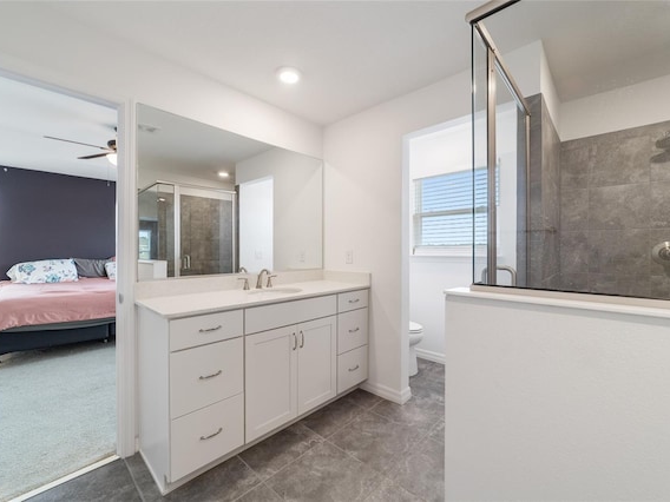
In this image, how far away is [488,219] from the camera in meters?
1.34

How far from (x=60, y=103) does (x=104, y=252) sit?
12.3 ft

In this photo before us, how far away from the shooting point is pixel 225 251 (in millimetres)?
2282

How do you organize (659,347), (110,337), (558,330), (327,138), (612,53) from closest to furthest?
1. (659,347)
2. (558,330)
3. (612,53)
4. (327,138)
5. (110,337)

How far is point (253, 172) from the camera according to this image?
240 centimetres

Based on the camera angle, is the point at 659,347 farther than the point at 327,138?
No

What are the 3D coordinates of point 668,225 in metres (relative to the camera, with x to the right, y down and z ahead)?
(1.79, -0.14, 1.52)

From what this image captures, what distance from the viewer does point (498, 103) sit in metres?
1.39

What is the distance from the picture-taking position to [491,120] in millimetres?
1348

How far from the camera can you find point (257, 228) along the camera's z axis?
249 cm

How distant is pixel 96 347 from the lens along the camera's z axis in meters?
3.59

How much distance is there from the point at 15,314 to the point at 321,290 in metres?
3.30

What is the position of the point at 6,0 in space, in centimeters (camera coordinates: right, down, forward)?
(-152, -116, 139)

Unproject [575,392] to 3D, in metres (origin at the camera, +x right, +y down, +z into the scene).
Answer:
(0.74, 0.44, 0.88)

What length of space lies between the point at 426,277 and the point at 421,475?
1.90 meters

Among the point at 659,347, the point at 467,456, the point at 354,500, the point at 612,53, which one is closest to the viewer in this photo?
the point at 659,347

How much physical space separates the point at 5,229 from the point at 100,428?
475 centimetres

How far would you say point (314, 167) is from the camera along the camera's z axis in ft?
9.27

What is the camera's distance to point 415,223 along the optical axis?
10.7ft

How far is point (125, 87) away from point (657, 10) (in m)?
2.83

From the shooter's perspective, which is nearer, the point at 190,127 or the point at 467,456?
the point at 467,456

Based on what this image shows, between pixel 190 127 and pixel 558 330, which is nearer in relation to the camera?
pixel 558 330

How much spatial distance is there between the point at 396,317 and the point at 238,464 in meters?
1.39
